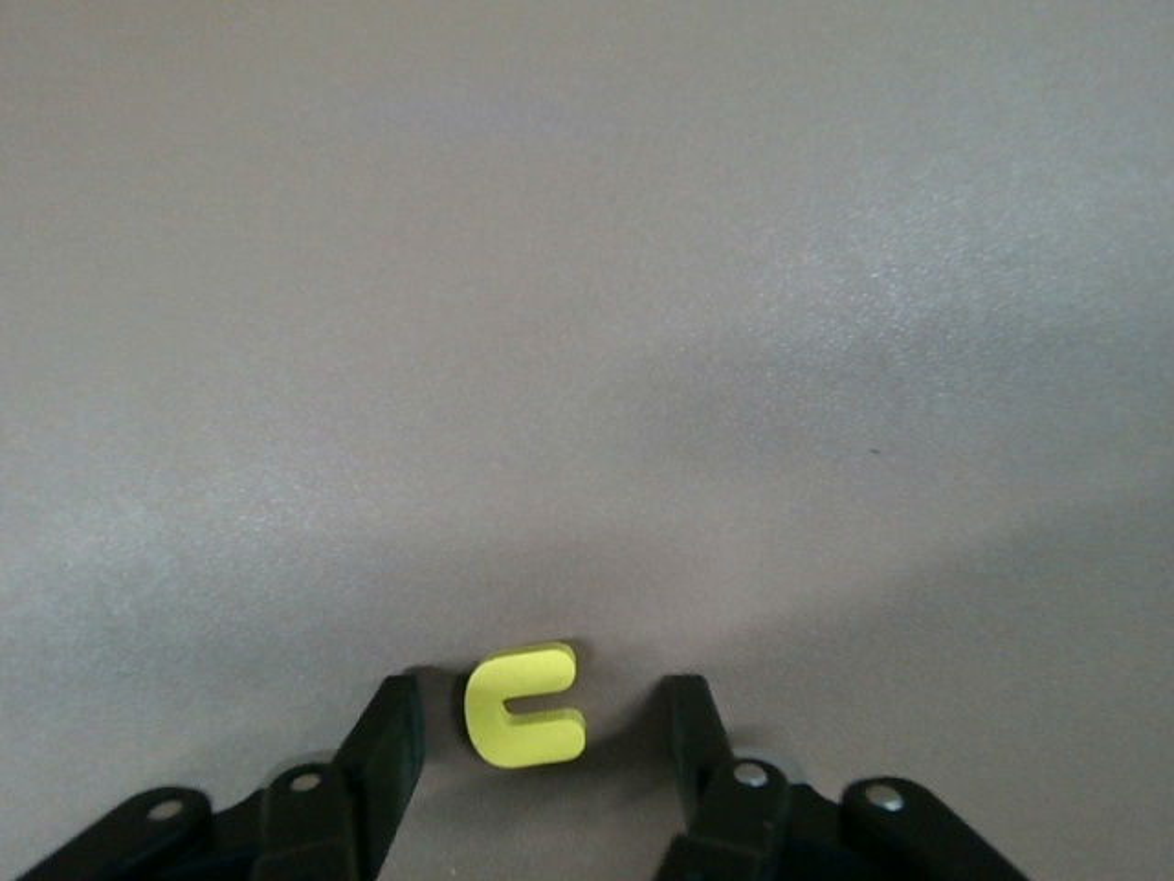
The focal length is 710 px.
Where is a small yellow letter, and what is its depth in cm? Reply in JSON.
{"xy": [507, 738], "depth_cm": 15.0}
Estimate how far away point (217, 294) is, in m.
0.160
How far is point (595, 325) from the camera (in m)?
0.158
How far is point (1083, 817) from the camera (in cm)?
15.3
